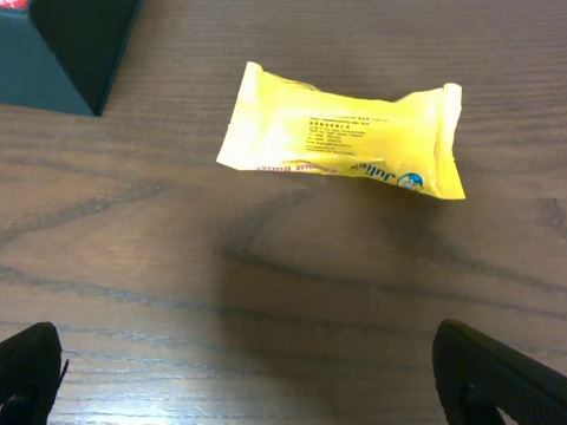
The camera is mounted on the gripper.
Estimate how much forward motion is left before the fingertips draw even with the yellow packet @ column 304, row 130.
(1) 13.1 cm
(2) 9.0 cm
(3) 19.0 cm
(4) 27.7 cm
(1)
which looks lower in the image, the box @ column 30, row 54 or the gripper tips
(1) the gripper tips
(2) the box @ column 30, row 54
(1)
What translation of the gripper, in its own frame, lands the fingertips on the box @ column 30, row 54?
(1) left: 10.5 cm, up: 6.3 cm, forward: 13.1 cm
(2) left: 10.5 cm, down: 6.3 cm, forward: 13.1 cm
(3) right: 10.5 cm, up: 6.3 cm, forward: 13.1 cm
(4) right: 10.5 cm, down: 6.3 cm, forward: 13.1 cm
(1)
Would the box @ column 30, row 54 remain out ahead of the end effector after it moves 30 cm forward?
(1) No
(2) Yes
(1)
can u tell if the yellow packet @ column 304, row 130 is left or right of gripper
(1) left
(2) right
(2)
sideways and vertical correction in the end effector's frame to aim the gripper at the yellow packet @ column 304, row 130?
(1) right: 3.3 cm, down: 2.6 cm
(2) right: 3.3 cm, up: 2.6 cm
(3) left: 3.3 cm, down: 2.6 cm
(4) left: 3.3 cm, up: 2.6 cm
(2)
